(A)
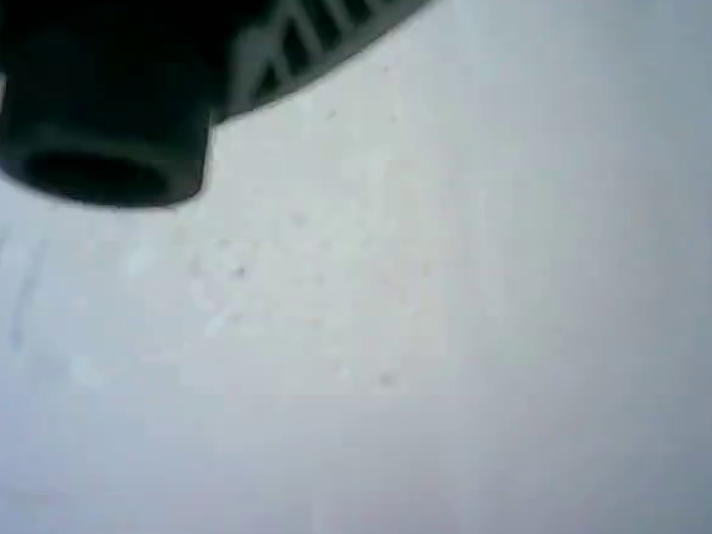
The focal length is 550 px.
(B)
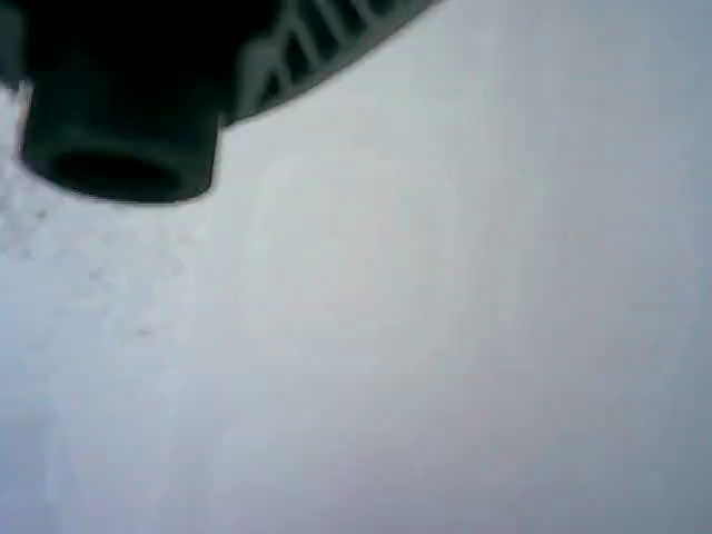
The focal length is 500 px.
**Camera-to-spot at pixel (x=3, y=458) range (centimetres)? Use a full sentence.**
In camera coordinates, the spot at pixel (x=3, y=458) has a depth of 29.1 cm.

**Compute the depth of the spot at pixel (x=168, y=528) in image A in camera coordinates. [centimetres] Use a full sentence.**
Looking through the camera, the spot at pixel (x=168, y=528) in image A is about 28.4 cm away.

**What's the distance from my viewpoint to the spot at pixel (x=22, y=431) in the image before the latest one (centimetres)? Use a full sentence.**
The spot at pixel (x=22, y=431) in the image before the latest one appears at a camera distance of 28.3 cm.

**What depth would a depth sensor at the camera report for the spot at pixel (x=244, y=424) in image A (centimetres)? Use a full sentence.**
From where the picture was taken, the spot at pixel (x=244, y=424) in image A is about 27.9 cm away.

